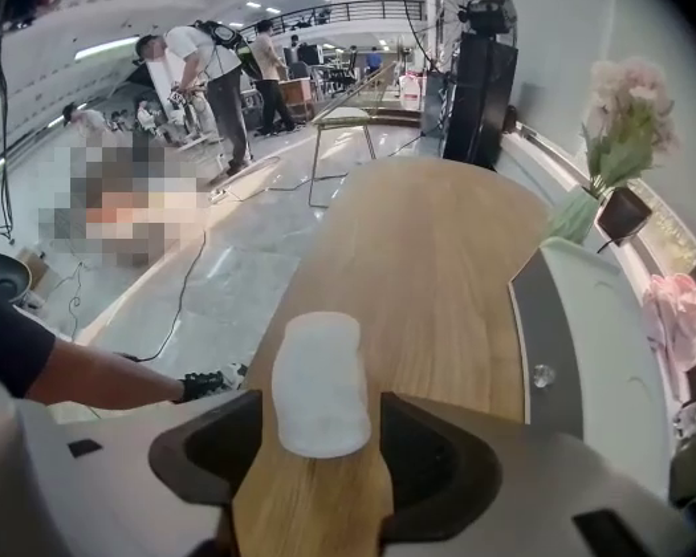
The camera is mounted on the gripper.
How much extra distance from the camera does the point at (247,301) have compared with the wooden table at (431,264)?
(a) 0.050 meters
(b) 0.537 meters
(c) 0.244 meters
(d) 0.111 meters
(b) 0.537 meters
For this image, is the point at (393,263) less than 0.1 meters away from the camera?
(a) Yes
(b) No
(b) No
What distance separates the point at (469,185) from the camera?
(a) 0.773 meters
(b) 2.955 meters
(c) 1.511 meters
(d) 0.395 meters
(d) 0.395 meters
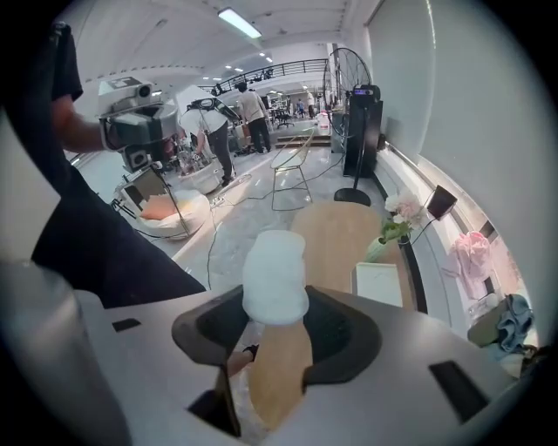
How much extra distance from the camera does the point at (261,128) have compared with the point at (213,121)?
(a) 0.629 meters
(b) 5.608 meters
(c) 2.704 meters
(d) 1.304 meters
(d) 1.304 meters
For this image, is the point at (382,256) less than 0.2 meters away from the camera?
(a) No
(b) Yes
(a) No
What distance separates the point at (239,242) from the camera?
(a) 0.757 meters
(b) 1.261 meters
(b) 1.261 meters
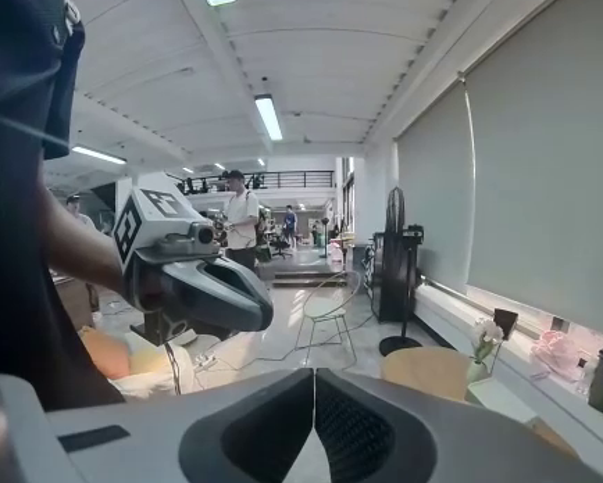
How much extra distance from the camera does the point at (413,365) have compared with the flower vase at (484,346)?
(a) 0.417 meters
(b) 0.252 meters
(b) 0.252 meters
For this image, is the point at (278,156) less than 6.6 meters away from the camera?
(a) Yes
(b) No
(a) Yes
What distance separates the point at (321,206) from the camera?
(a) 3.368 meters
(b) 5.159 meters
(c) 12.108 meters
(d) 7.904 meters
(b) 5.159 meters
